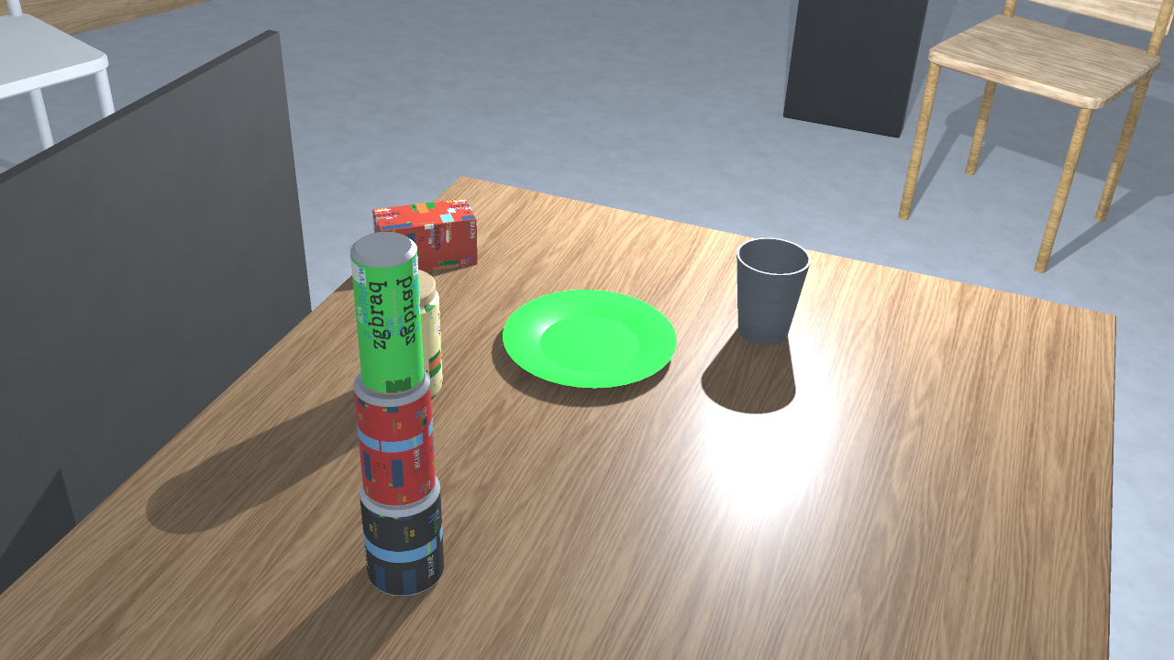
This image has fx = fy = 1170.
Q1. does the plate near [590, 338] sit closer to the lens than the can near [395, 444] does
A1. No.

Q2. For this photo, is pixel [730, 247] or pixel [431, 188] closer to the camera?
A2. Pixel [730, 247].

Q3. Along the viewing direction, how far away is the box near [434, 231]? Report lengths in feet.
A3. 5.2 ft.

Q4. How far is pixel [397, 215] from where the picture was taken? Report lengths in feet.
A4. 5.2 ft.

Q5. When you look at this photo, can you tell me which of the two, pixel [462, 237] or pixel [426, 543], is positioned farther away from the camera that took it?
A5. Pixel [462, 237].

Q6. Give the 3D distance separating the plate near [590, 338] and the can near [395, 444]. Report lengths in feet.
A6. 1.7 ft.

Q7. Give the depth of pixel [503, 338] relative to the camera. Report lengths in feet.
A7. 4.8 ft.

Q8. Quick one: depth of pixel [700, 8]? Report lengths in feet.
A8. 14.6 ft.

